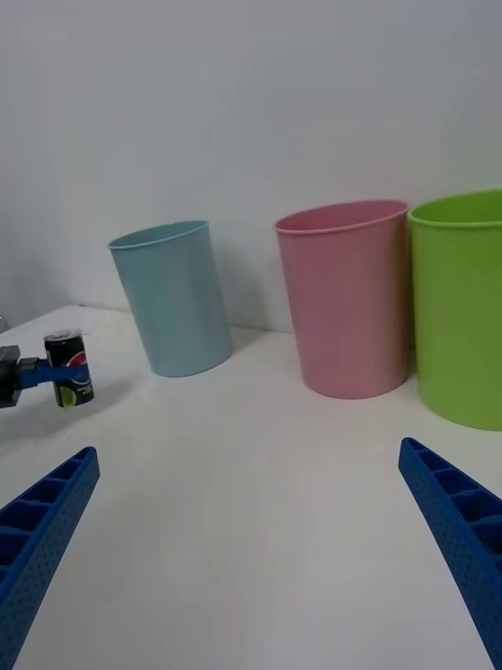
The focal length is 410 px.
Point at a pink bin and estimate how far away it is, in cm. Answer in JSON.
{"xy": [347, 285], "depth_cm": 42.9}
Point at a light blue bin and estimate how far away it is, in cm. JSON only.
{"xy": [173, 289], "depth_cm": 58.7}
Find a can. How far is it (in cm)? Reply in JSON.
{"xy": [67, 350], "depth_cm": 54.9}
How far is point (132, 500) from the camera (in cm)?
42.5
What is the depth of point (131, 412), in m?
0.58
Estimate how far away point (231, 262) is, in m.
0.73
